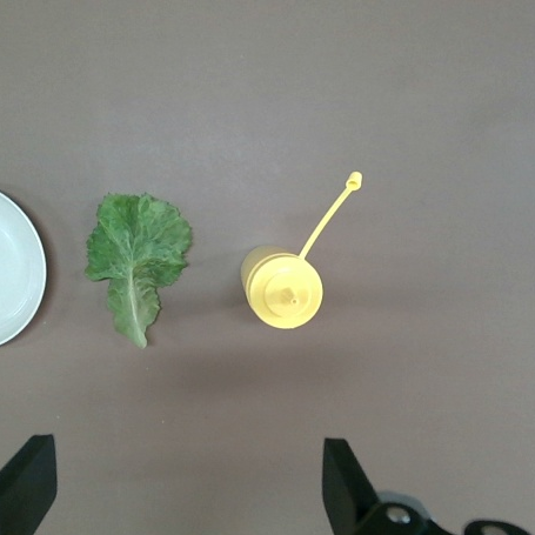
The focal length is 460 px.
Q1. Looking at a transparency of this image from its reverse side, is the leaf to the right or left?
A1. right

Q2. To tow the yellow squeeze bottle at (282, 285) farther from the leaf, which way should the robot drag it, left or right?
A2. right

